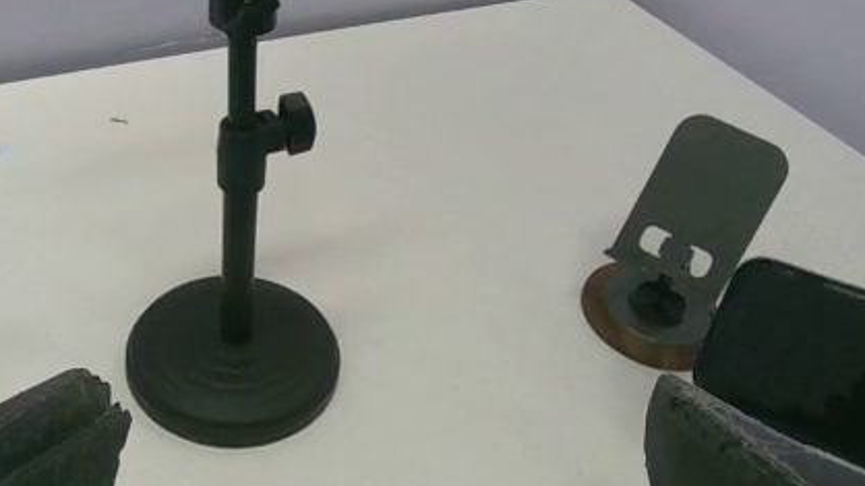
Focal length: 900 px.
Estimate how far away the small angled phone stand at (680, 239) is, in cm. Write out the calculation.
Physical span ≈ 14.7 cm
Edge pixels: (623, 354), (737, 129)
Span in the image = sqrt((737 - 623)^2 + (354 - 129)^2) = 252 px
Depth = focal length * physical span / span in the image = 900 * 14.7 / 252 = 52.5 cm
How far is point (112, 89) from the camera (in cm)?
65.6
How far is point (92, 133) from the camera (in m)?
0.616
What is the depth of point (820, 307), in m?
0.397
